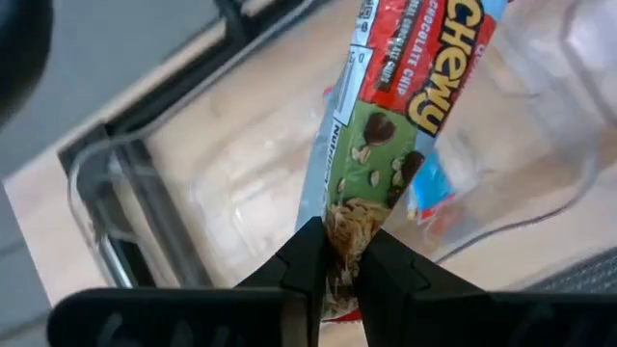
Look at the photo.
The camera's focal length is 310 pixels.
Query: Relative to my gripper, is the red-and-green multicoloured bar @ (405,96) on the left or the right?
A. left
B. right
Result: B. right
